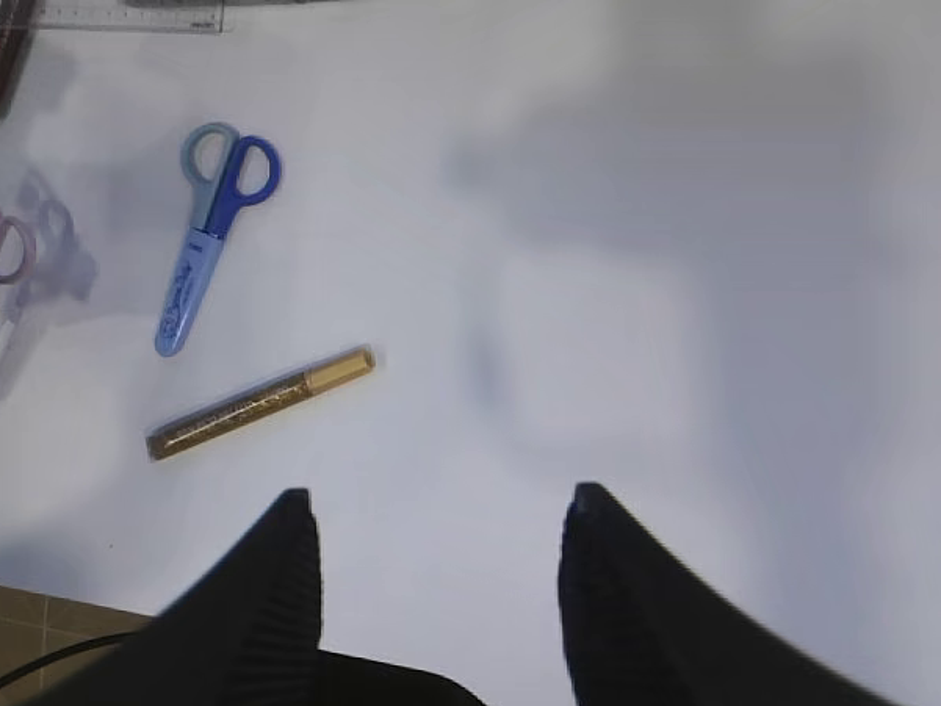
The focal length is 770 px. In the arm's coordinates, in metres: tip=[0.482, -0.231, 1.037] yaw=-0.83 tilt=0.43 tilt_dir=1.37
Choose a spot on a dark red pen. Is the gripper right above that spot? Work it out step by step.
Dark red pen: at (2, 47)
Spot straight below the gripper: (560, 356)
Offset right in the picture ≈ -0.301 m
Offset up in the picture ≈ 0.161 m
Picture right, in the arm's axes = (cos(yaw), sin(yaw)) = (cos(-0.83), sin(-0.83)) = (0.675, -0.738)
Picture up, in the arm's axes = (-sin(yaw), cos(yaw)) = (0.738, 0.675)
Move = offset right * picture right + offset up * picture up = -0.301 * (0.675, -0.738) + 0.161 * (0.738, 0.675) = (-0.084, 0.331) m
Target = tip + move = (0.482, -0.231) + (-0.084, 0.331) = (0.398, 0.100) m
Length of the move = sqrt((-0.084)^2 + 0.331^2) = 0.341 m
Lined up (within 0.02 m)? 0.341 >= 0.02, so no
